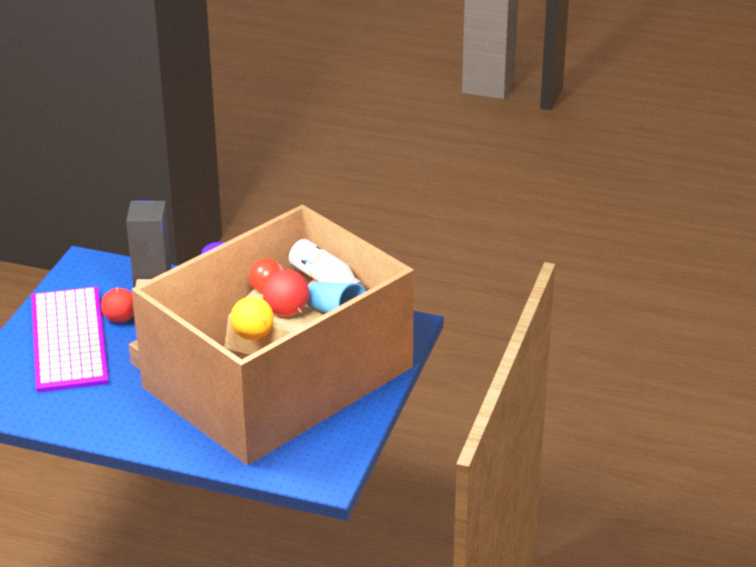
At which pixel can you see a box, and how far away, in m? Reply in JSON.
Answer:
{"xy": [148, 239], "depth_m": 3.223}

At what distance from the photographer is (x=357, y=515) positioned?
12.264ft

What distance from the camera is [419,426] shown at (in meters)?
3.99

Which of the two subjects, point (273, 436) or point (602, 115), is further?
point (602, 115)

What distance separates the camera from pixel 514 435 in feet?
10.03

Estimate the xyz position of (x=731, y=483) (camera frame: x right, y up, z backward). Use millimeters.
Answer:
(795, -449, -3821)

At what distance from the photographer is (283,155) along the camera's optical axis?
196.93 inches

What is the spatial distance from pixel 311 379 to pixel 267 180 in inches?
78.63

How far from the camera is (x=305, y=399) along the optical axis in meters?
2.97

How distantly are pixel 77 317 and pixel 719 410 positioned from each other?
5.262 ft

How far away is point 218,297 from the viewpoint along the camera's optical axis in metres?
3.14

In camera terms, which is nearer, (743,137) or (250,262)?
(250,262)

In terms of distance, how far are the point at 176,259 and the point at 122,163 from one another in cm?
29.3

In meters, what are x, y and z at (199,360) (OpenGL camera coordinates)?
(-0.305, -0.131, -2.904)

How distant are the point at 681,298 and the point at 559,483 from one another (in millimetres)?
811

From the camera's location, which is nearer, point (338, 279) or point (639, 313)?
point (338, 279)

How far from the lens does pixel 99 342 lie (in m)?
3.20

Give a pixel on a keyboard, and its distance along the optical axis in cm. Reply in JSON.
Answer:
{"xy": [68, 339], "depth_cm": 320.5}

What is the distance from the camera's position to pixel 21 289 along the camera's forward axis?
175.09 inches
